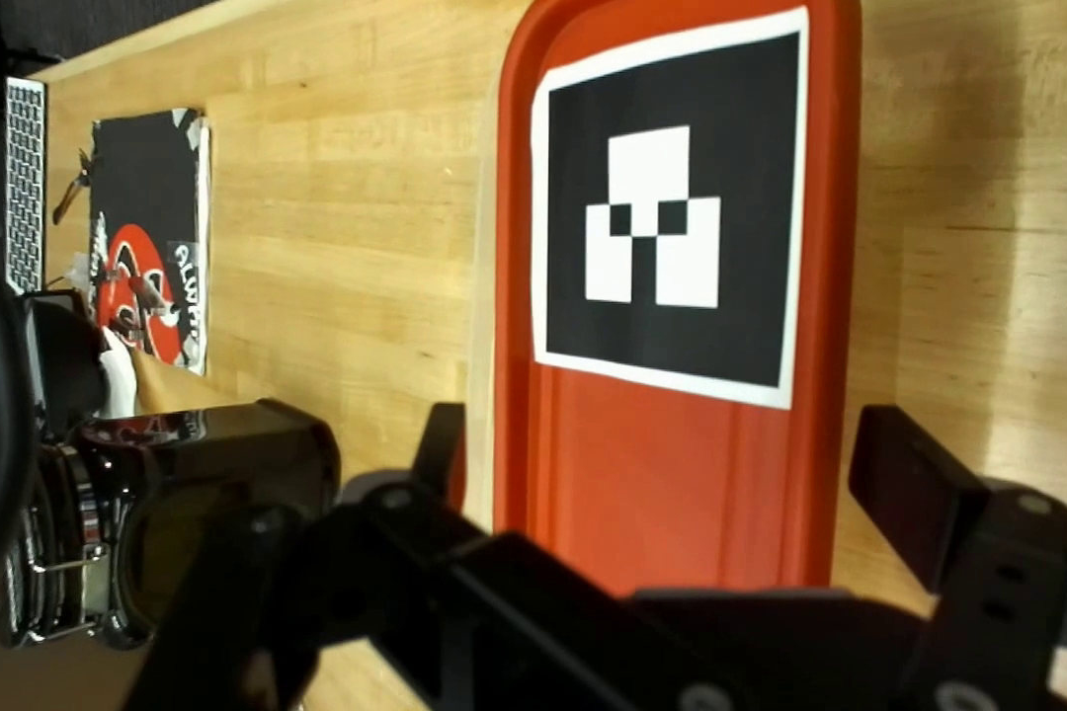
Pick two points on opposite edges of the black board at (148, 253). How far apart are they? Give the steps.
Real size ~ 21.4 cm
Edge pixels: (148, 115), (148, 352)
Size in the image = 352 - 115 = 237 px
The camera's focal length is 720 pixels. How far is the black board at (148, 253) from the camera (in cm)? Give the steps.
Distance from the camera = focal length * real size / size in the image = 720 * 21.4 / 237 = 65.0 cm
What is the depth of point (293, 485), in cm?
44.6
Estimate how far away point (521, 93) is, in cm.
23.4
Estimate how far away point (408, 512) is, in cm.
11.1
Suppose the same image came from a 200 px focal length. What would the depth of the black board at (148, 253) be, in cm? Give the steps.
Distance from the camera = focal length * real size / size in the image = 200 * 21.4 / 237 = 18.1 cm
